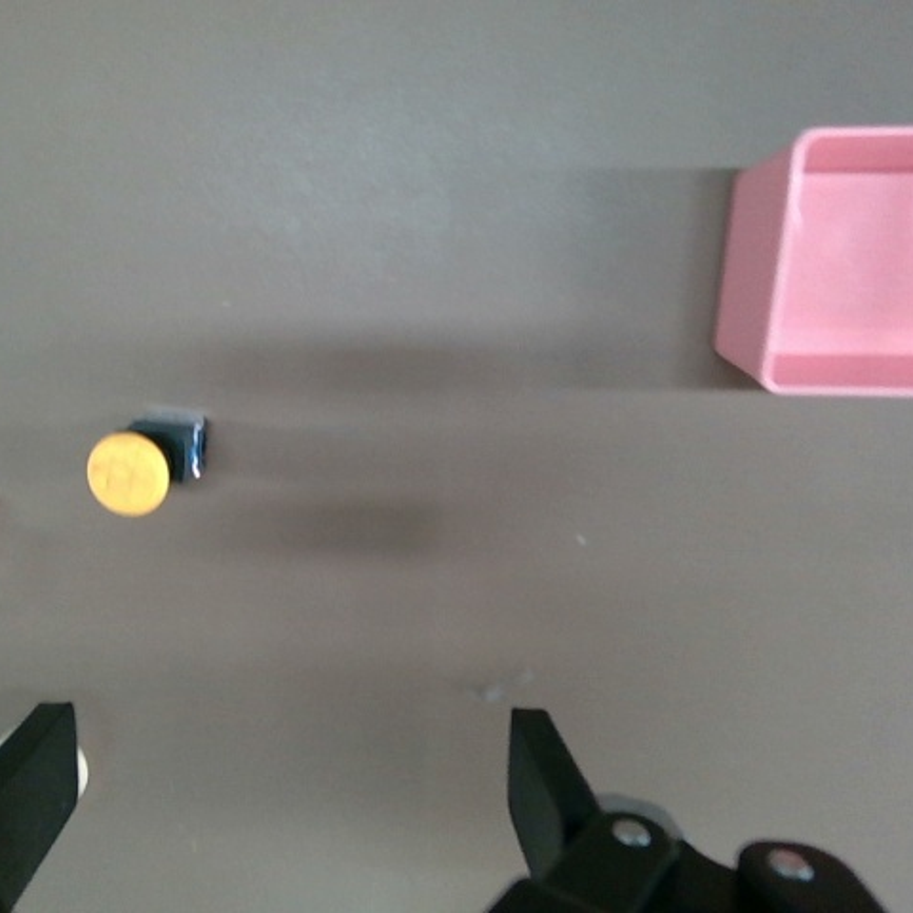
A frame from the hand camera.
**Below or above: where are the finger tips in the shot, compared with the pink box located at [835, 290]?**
Below.

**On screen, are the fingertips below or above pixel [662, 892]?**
Above.

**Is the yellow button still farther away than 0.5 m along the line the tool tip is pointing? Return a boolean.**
False

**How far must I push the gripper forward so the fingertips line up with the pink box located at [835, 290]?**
Approximately 0.226 m.

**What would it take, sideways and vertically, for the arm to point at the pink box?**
Right by 0.265 m, up by 0.122 m.

